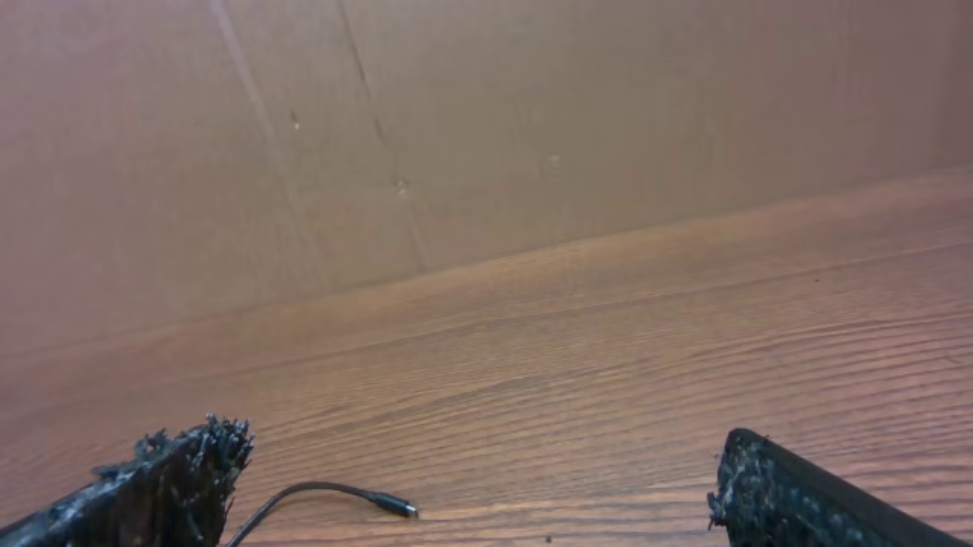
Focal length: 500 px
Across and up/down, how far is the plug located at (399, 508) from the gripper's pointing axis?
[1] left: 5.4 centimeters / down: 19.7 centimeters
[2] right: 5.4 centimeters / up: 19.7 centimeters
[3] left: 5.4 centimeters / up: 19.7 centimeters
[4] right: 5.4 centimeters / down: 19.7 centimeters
1
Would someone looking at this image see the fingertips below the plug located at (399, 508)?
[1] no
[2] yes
1
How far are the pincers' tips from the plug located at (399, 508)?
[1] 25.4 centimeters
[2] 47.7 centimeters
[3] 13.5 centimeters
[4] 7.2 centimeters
1
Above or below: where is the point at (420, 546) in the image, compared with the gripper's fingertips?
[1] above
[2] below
2
